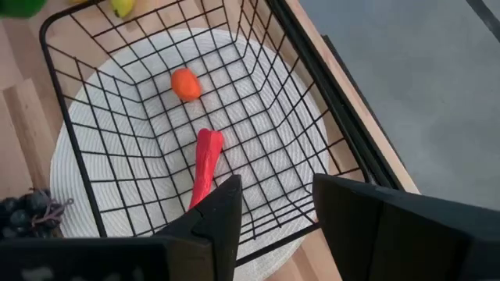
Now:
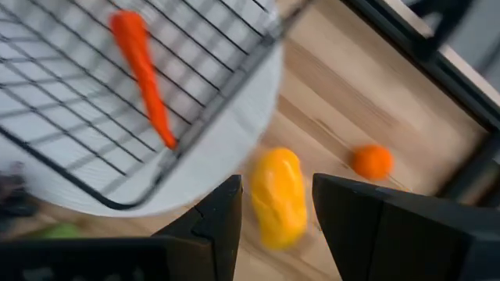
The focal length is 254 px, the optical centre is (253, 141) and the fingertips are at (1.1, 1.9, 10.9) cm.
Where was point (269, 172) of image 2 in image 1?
out of view
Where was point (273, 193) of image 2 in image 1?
out of view
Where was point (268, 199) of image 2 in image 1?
out of view
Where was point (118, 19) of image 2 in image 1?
[207, 135]
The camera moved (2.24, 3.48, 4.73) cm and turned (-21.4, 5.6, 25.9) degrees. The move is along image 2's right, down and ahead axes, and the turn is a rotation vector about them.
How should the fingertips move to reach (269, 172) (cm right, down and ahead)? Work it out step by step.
Match in image 1: out of view, so can't triangulate
Estimated depth: about 26.8 cm
Right of the camera = (x - centre x) * depth / focal length = (269 - 253) * 26.8 / 254 = 1.7 cm
Down from the camera = (y - centre y) * depth / focal length = (172 - 141) * 26.8 / 254 = 3.3 cm
From the fingertips = (right, down, depth) - fingertips = (1.7, 3.3, 26.8) - (1.1, 1.9, 10.9) = (0.6, 1.4, 15.9) cm
Between the fingers? no
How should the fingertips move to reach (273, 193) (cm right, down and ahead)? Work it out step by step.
Match in image 1: out of view, so can't triangulate
Estimated depth: about 26.6 cm
Right of the camera = (x - centre x) * depth / focal length = (273 - 253) * 26.6 / 254 = 2.1 cm
Down from the camera = (y - centre y) * depth / focal length = (193 - 141) * 26.6 / 254 = 5.4 cm
From the fingertips = (right, down, depth) - fingertips = (2.1, 5.4, 26.6) - (1.1, 1.9, 10.9) = (1.0, 3.5, 15.7) cm
Between the fingers? no
